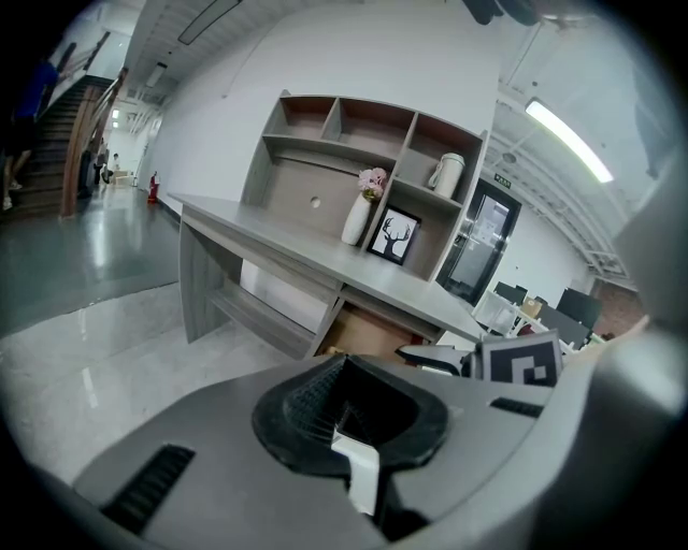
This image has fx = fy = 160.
How far into the scene is the surface at (387, 148), counting from the camera?
21.9 in
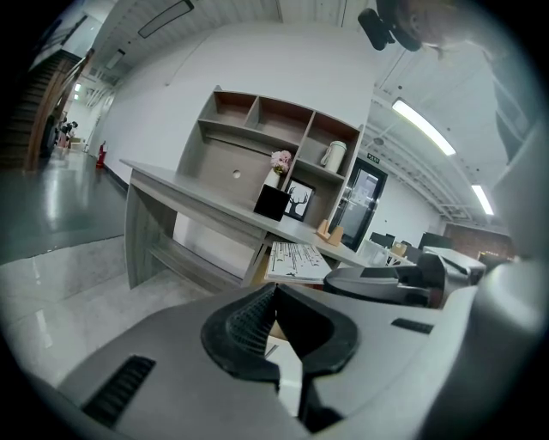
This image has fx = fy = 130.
How far into the scene is the surface at (189, 296), counting from the camera?
26.9 in
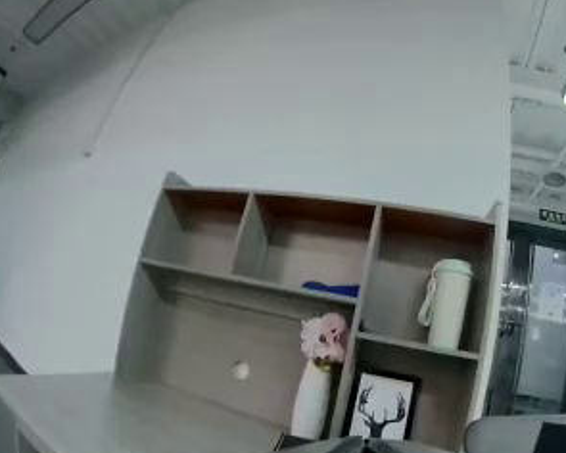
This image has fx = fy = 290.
How far into the scene is the surface at (212, 214), counting from the camera?
36.2 in
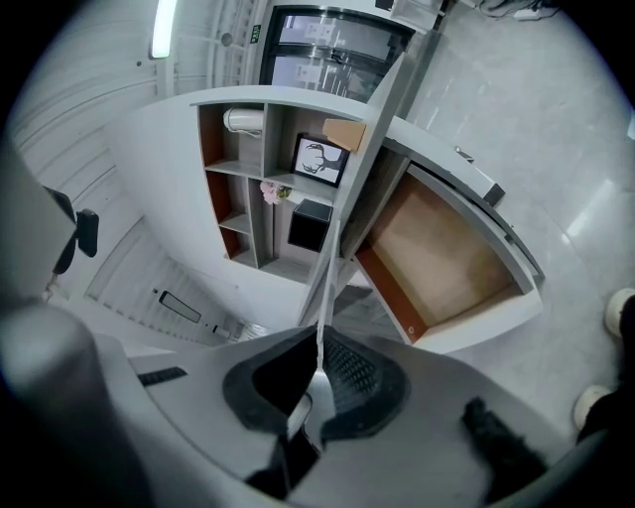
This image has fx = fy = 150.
How far into the scene is the surface at (362, 153), counting from the camera?
5.3 in
